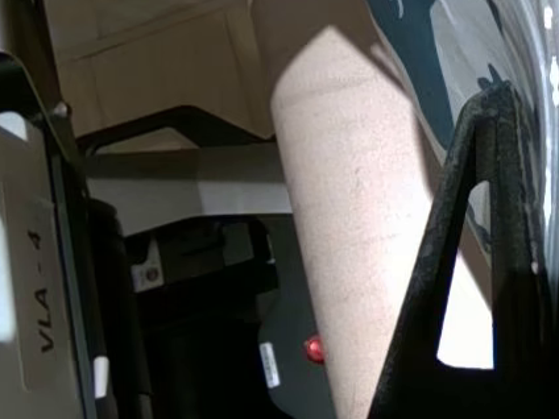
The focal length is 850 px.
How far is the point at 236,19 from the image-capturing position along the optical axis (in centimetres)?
125.0

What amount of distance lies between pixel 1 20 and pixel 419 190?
0.948 ft

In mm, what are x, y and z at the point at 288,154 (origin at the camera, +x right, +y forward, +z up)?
(5, 334, 22)

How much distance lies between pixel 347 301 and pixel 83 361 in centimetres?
19.5

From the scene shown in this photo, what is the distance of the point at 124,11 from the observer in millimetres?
1316

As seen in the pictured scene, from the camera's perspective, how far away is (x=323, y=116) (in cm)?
32.1

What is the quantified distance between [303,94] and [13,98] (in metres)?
0.224

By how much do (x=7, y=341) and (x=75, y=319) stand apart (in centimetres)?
6.2

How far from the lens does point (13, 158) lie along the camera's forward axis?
0.449 m

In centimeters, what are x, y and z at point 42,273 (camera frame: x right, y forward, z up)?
(-11.0, 44.6, -2.9)

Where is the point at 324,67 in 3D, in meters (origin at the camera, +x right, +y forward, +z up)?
(0.018, 0.325, 0.054)

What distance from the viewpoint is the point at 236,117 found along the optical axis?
1189mm

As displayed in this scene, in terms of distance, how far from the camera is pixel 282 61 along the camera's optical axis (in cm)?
33.5

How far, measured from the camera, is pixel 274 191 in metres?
0.881

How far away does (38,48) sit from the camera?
1.685 feet

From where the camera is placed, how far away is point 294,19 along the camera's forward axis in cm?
33.6
